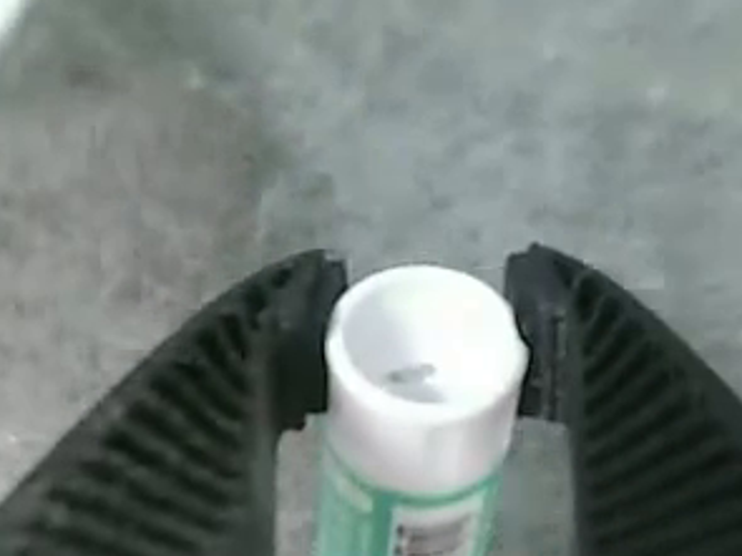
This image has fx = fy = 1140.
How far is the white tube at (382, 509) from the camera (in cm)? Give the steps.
Physical span ≈ 1.9 cm
Edge pixels: (320, 506), (488, 516)
Apparent span = √((488 − 320)² + (516 − 506)²) = 168 px
Depth = focal length × physical span ÷ apparent span = 1140 × 1.9 ÷ 168 = 12.9 cm
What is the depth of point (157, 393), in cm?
10.5
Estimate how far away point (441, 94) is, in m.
0.17
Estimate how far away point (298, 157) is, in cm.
17.2
